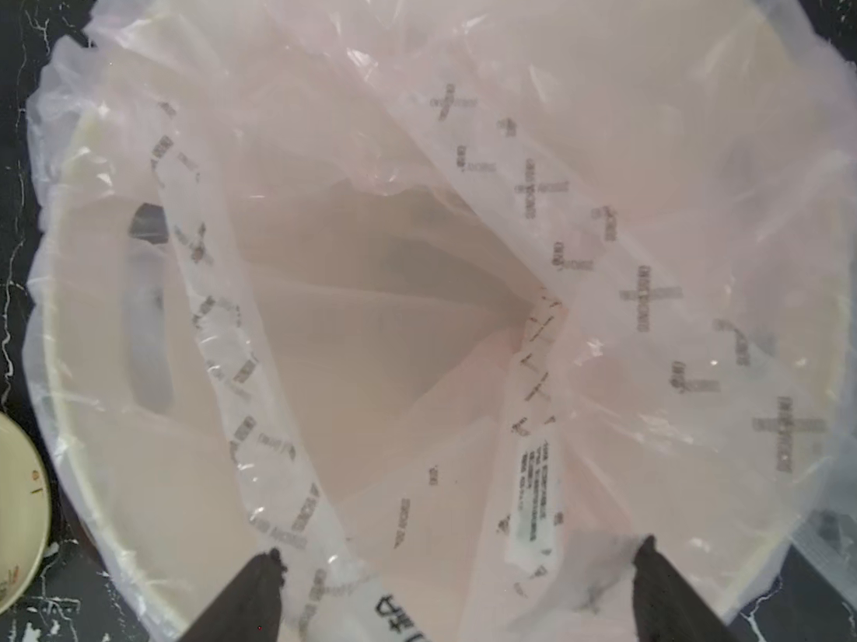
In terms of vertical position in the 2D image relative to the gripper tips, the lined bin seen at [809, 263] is further up.
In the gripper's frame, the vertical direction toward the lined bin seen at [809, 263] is up.
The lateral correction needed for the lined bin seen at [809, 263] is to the right.
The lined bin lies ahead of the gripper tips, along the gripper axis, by 0.041 m.
